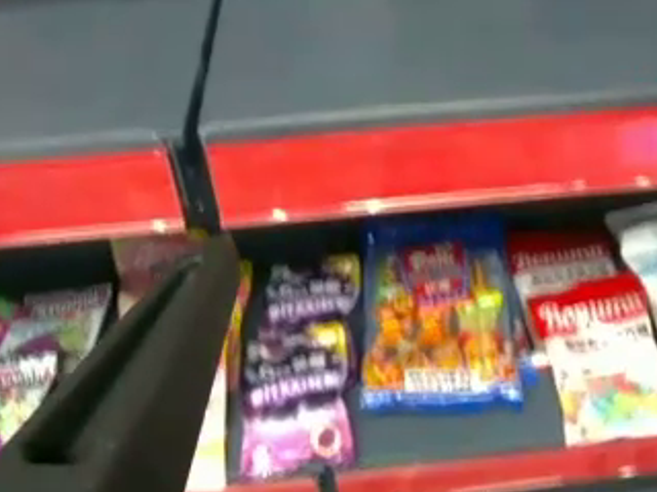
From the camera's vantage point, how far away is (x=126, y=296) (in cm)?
79.8

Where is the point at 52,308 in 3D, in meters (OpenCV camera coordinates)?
(-0.303, 0.073, 0.812)

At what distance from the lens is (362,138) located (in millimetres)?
324

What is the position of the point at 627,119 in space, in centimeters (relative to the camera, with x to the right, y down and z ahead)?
(14.4, -6.1, 30.7)

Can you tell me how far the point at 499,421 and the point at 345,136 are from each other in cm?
40.6

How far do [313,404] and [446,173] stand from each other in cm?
39.1

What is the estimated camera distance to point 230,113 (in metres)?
0.34

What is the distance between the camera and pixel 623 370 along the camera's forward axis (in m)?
0.62

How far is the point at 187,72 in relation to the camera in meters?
0.37

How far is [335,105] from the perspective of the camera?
33.0 cm

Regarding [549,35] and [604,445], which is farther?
[604,445]

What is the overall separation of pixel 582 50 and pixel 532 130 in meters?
0.06

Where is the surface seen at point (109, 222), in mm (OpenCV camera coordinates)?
(-104, -10, 353)

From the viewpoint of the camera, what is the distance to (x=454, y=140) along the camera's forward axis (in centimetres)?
31.9

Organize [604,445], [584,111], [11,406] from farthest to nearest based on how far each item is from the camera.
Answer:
[11,406] → [604,445] → [584,111]

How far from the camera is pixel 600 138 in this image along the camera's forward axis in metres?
0.31

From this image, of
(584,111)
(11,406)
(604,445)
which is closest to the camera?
(584,111)

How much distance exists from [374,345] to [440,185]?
368 mm

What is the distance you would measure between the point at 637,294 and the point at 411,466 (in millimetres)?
289

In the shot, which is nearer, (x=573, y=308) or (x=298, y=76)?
(x=298, y=76)

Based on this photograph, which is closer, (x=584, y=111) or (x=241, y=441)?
(x=584, y=111)

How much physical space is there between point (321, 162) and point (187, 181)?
66 millimetres

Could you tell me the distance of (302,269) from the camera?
0.77 m
